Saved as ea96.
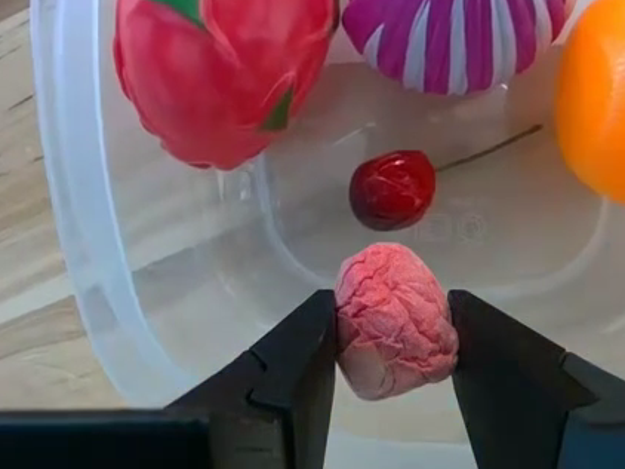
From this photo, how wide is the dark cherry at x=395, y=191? around 2.1 cm
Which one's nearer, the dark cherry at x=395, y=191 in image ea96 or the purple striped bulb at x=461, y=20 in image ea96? the purple striped bulb
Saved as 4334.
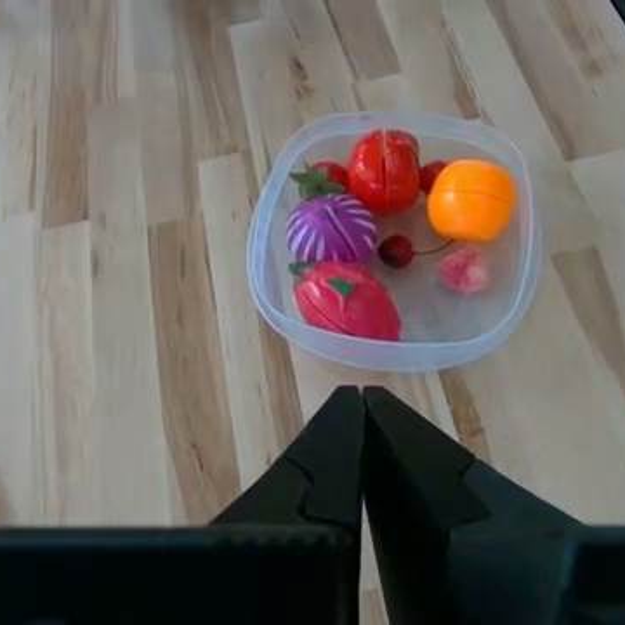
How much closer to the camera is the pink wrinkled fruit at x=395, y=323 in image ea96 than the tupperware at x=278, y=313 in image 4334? 27.1 cm
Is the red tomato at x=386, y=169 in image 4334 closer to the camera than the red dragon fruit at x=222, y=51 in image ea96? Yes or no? no
